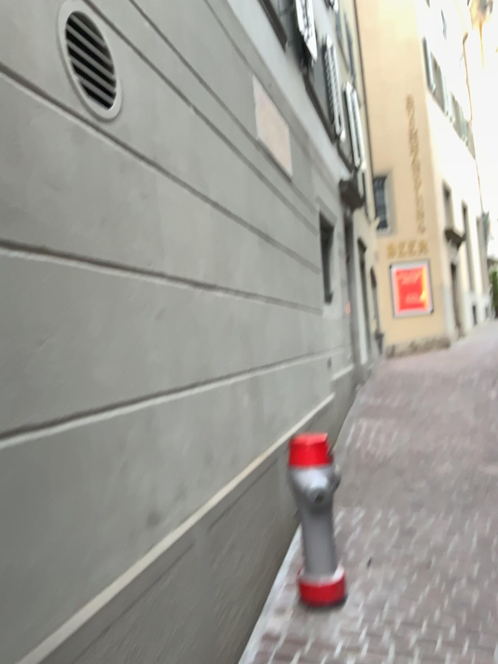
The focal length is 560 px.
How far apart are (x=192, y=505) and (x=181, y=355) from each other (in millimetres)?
554

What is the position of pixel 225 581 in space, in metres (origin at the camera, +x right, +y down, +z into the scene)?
(-0.10, 1.01, 2.24)

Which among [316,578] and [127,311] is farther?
[316,578]

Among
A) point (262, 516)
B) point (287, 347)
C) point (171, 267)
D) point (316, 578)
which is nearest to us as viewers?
point (171, 267)

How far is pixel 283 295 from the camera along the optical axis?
3977 mm

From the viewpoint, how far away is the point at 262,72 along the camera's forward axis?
4094 millimetres

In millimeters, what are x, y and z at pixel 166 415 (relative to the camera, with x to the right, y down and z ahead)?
(-290, 293, 1933)

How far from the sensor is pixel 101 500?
147cm

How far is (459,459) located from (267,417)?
2.28 meters

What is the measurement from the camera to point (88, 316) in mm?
1524

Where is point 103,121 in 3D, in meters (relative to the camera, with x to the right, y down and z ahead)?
(-0.45, -0.64, 1.73)

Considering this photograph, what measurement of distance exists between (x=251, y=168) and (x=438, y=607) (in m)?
2.64

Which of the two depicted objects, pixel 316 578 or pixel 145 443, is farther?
pixel 316 578

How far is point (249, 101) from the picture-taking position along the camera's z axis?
3.67 meters

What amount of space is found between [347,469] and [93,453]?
11.4 ft

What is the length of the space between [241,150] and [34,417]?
8.15 feet

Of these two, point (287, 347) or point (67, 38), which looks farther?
point (287, 347)

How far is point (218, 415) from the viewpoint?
2.46 m

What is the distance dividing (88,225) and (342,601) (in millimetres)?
2088

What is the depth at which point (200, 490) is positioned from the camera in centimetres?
215

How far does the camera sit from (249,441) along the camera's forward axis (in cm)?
287

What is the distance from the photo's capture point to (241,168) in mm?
3303

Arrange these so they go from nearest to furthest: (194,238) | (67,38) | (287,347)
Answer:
1. (67,38)
2. (194,238)
3. (287,347)
